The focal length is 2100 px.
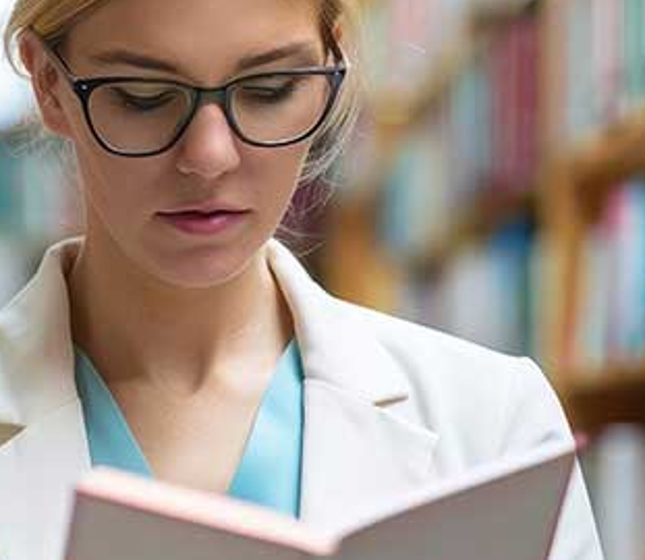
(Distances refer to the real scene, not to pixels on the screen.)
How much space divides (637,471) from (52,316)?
1.92 metres

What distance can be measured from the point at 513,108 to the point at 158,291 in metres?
2.80

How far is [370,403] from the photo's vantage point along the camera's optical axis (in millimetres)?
1554

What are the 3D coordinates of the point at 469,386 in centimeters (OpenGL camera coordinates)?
(11, -8, -157)

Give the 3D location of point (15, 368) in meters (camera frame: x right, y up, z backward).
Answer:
(-0.23, -0.07, -1.55)

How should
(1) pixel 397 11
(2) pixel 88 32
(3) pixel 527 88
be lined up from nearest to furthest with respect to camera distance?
(2) pixel 88 32
(3) pixel 527 88
(1) pixel 397 11

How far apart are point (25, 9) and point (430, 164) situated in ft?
12.9

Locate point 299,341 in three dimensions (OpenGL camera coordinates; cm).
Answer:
(-2, -5, -162)

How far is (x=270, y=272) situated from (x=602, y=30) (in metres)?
2.06

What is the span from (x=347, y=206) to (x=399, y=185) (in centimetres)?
76

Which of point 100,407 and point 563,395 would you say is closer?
point 100,407

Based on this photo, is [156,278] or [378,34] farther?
[378,34]

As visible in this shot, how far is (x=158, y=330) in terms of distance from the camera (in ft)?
5.26

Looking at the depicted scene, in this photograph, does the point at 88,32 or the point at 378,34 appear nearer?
the point at 88,32

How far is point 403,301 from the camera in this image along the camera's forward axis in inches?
236

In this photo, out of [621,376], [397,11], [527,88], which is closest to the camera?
[621,376]

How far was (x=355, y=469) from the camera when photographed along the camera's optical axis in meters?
1.53

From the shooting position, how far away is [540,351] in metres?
4.15

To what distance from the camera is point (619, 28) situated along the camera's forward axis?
11.5 feet

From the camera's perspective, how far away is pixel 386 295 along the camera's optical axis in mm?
6502

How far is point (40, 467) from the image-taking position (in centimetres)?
151

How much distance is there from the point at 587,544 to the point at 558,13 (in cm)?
257

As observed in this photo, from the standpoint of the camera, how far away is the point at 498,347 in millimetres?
4569
